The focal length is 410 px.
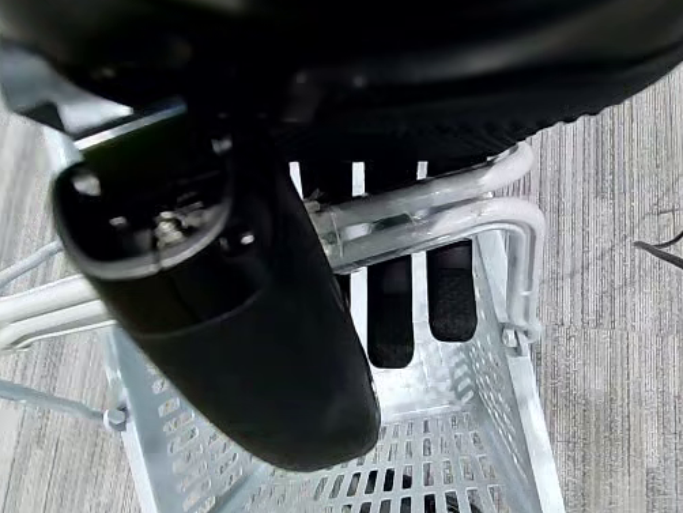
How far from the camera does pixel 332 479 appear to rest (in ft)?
1.150

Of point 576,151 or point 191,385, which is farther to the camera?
point 576,151

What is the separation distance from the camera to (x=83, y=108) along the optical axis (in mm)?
57

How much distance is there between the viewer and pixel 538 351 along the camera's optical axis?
580 mm

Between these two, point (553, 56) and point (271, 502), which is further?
point (271, 502)

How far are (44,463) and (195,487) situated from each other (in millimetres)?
508

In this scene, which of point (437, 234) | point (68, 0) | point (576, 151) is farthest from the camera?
point (576, 151)

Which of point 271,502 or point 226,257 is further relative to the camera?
point 271,502

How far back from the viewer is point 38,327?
6.04 inches

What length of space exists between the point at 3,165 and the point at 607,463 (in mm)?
1112

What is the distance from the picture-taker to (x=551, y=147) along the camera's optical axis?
0.652m

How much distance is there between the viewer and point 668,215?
0.607m

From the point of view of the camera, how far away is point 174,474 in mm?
309

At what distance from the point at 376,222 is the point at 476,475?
0.290 meters

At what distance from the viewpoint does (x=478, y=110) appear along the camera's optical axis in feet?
0.216

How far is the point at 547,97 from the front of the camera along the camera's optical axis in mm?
64

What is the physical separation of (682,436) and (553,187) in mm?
403

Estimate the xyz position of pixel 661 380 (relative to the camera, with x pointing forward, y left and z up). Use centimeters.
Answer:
(55.3, -45.9, -17.7)

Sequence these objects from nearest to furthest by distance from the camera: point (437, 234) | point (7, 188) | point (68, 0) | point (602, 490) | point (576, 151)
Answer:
point (68, 0) < point (437, 234) < point (602, 490) < point (576, 151) < point (7, 188)

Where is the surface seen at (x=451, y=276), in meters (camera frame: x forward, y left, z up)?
(0.123, -0.033, -0.006)

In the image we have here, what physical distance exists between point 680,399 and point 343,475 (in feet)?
1.699

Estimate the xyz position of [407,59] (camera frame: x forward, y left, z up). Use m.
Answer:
(0.057, -0.009, 0.026)

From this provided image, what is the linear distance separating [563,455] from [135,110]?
665 mm
